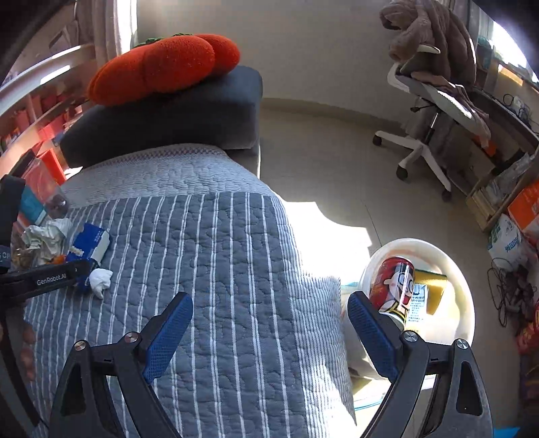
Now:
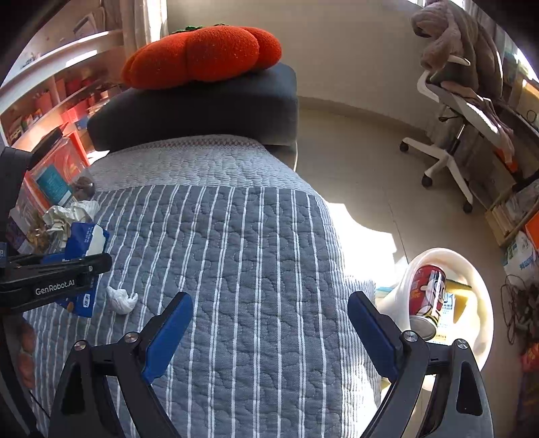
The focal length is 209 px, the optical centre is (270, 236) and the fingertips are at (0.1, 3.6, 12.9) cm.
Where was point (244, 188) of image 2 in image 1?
[200, 195]
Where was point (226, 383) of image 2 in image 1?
[188, 385]
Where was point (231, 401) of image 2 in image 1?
[194, 403]
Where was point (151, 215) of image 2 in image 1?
[116, 228]
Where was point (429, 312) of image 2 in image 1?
[393, 307]
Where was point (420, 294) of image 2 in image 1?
[384, 289]
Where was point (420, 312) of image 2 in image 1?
[383, 308]
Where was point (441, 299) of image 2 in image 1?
[409, 291]
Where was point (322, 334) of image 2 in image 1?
[278, 335]
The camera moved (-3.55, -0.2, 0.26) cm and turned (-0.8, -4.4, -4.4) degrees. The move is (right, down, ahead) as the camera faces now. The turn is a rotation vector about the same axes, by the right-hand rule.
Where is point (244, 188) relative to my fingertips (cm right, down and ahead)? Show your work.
Match in image 1: (200, 195)
Lens distortion: too large to triangulate
Depth by eye ≈ 28.0 cm
Right of the camera ≈ -3.7 cm
Down from the camera ≈ -6.6 cm
From the fingertips = (right, down, depth) − fingertips = (-3.7, -6.6, 28.0) − (0.1, 3.6, 12.9) = (-3.8, -10.2, 15.1) cm
Between the fingers? no
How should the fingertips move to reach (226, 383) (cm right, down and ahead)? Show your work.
Match in image 1: (188, 385)
Lens distortion: too large to triangulate
Depth by eye ≈ 15.1 cm
Right of the camera ≈ -4.0 cm
Down from the camera ≈ 13.3 cm
From the fingertips = (right, down, depth) − fingertips = (-4.0, 13.3, 15.1) − (0.1, 3.6, 12.9) = (-4.1, 9.7, 2.2) cm
Between the fingers? no
